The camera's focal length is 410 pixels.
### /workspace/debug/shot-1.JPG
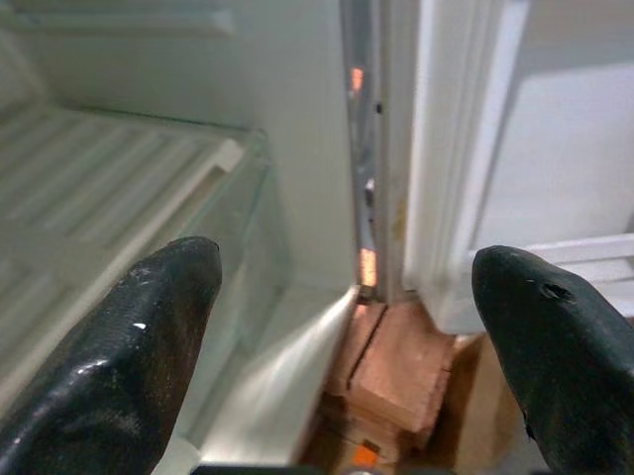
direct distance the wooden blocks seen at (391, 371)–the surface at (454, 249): 0.232 metres
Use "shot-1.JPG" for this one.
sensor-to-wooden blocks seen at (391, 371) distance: 0.495 metres
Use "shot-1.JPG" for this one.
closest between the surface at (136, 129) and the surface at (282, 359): The surface at (136, 129)
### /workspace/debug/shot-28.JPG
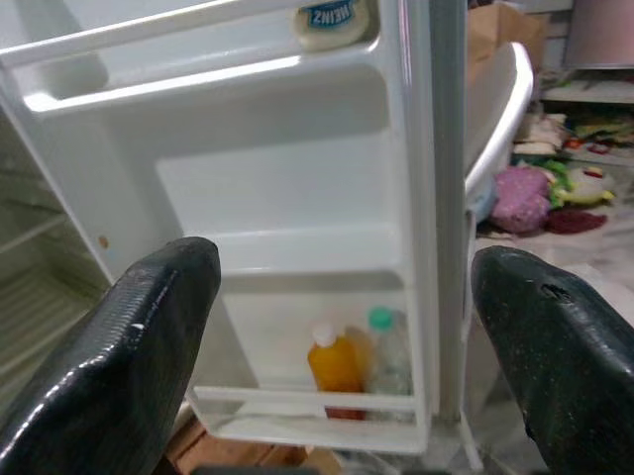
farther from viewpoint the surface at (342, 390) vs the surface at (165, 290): The surface at (342, 390)
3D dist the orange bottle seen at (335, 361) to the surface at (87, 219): 0.349 metres
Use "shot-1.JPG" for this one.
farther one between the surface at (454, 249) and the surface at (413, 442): The surface at (413, 442)
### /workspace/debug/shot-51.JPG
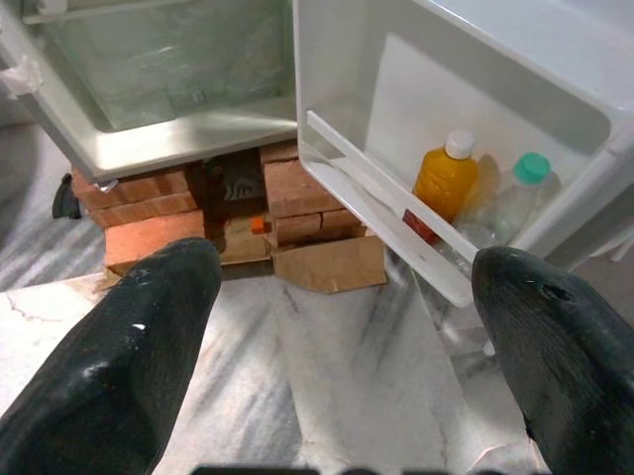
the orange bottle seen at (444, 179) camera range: 0.448 metres
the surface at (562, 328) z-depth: 0.067 metres
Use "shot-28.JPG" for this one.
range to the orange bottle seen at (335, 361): 0.546 metres
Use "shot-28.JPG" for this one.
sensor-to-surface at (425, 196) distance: 0.391 metres
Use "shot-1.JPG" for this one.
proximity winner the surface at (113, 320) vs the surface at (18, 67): The surface at (113, 320)
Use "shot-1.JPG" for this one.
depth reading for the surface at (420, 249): 0.411 metres
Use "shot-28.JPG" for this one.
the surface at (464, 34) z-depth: 0.349 metres
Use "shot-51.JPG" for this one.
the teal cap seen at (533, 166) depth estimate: 0.372 metres
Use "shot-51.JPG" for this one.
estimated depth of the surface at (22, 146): 1.007 metres
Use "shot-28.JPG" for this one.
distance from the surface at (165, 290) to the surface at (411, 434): 0.581 metres
